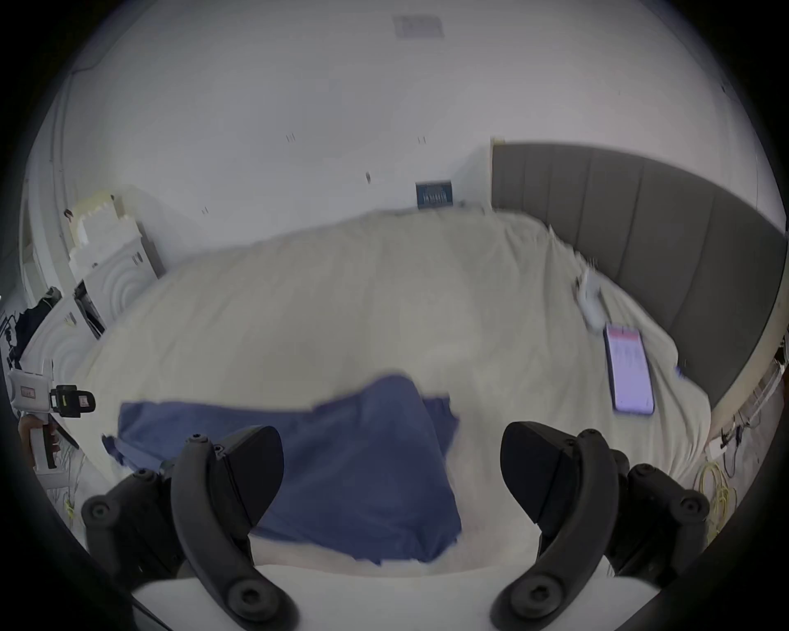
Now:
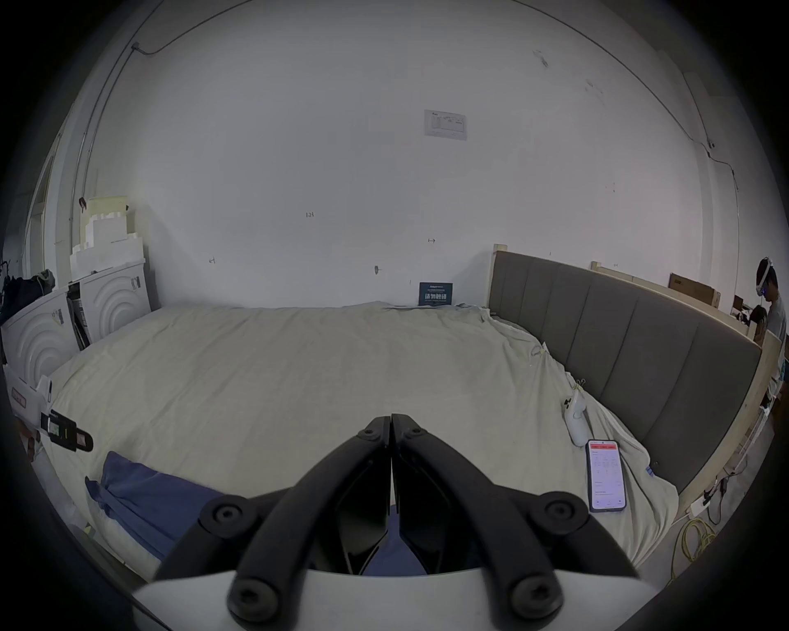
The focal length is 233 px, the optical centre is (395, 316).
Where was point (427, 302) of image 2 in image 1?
[427, 203]
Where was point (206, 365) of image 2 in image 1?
[207, 299]
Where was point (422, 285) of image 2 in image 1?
[418, 186]
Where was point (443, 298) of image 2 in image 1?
[443, 198]
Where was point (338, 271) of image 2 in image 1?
[329, 186]
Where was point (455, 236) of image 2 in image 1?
[447, 133]
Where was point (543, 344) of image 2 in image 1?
[548, 227]
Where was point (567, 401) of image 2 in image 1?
[578, 280]
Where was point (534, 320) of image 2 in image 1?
[538, 206]
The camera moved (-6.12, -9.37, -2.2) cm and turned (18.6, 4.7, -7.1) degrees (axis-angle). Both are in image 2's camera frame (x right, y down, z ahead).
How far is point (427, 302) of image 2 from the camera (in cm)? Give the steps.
Match in image 1: (427, 203)
Lens distortion: too large to triangulate
Estimated depth ≈ 121.8 cm
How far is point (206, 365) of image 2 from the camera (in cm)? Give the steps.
Match in image 1: (207, 299)
Lens distortion: too large to triangulate
Estimated depth ≈ 53.6 cm
